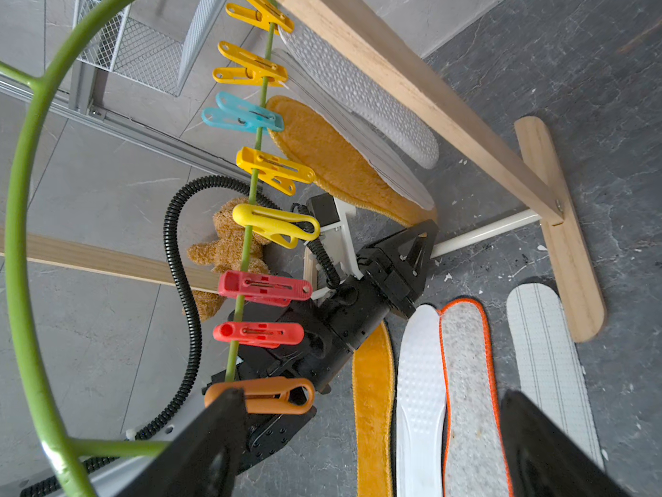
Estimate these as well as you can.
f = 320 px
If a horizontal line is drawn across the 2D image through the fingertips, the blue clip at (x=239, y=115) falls above it.
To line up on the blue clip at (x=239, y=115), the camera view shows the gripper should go up.
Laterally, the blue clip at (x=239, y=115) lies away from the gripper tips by 3.9 inches left.
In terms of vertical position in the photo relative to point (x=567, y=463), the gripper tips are further up.
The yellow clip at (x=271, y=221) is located 5.9 inches from the end effector's fingertips.
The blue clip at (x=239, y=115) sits 8.8 inches from the camera.
